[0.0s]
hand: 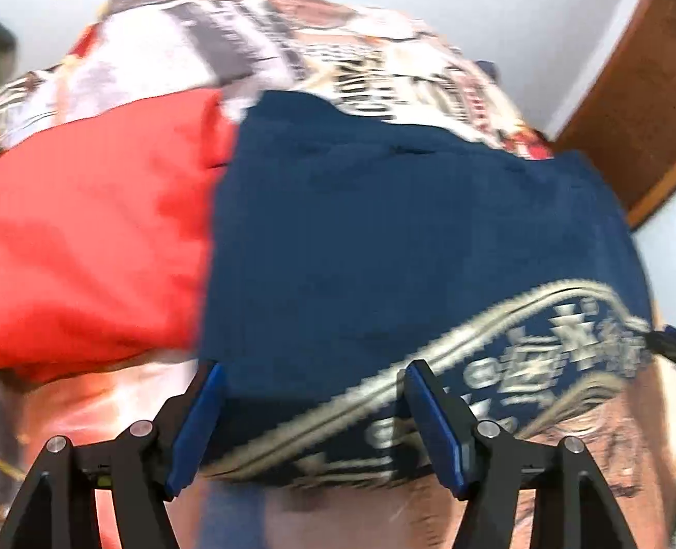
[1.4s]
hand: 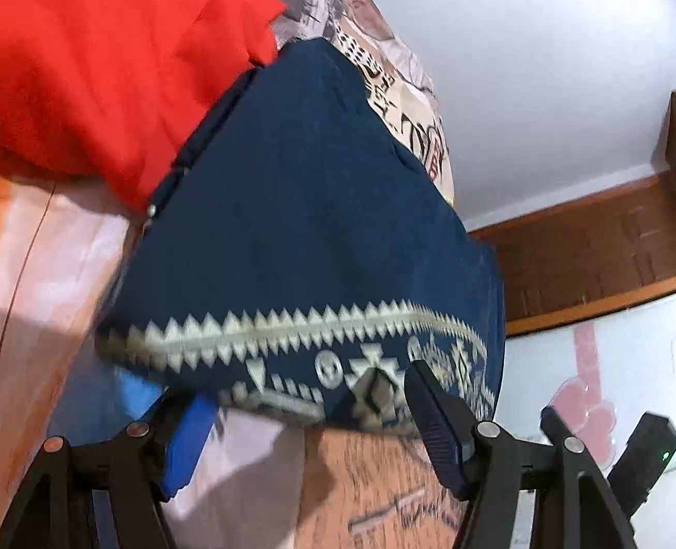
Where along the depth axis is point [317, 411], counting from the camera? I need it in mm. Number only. 108
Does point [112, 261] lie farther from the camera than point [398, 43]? no
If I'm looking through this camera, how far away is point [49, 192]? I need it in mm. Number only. 100
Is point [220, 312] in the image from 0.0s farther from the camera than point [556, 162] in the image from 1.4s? no
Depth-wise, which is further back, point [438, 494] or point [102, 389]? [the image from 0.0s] point [102, 389]
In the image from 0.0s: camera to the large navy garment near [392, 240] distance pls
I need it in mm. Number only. 146
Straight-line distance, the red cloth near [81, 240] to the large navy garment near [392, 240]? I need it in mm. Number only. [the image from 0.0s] 171
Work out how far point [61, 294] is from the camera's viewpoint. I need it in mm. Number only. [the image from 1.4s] 95
